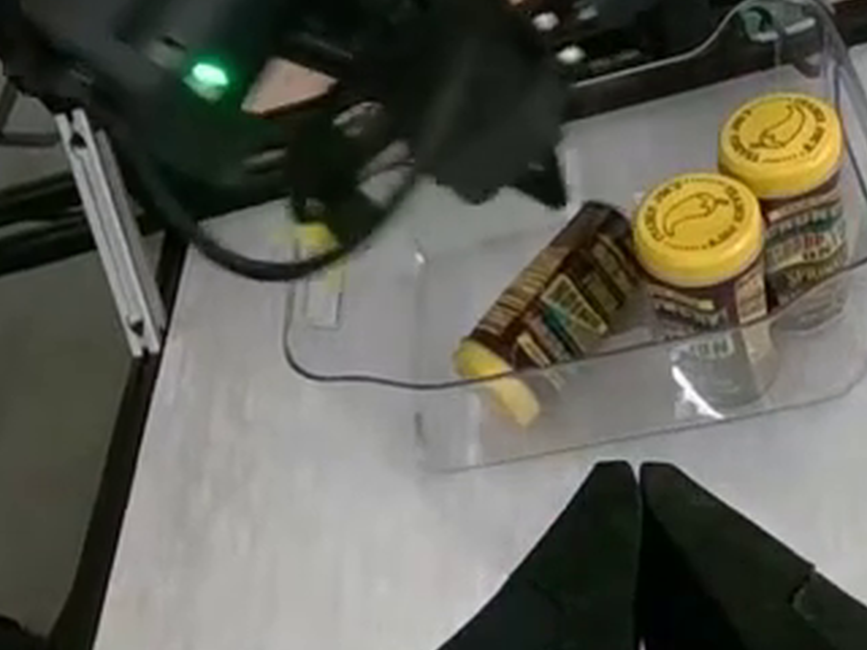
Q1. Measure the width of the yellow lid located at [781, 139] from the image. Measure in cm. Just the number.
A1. 4.8

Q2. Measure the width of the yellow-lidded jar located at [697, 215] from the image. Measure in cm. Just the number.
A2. 4.5

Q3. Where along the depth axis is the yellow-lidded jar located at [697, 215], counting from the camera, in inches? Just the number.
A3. 13.8

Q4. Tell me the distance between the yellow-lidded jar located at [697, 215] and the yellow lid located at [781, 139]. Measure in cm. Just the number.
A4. 5.1

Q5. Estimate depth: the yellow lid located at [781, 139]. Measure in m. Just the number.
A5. 0.361

